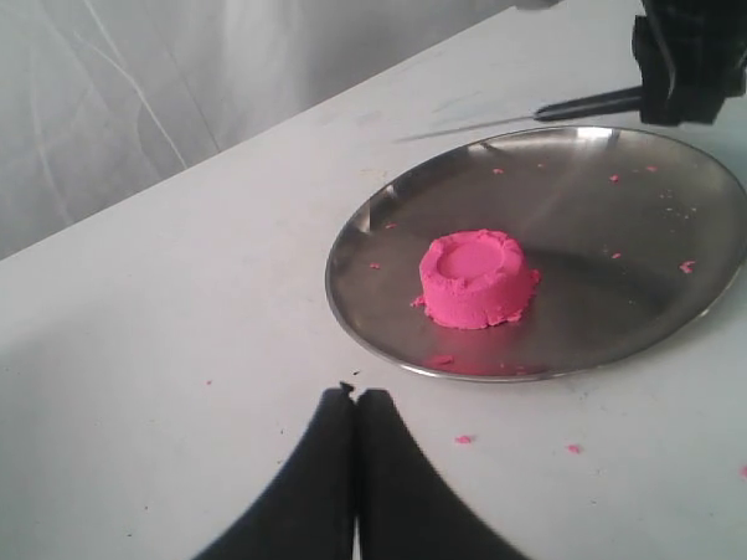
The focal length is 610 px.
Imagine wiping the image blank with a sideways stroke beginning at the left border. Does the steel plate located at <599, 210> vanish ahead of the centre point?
No

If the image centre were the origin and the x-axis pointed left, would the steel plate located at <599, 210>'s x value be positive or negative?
Negative

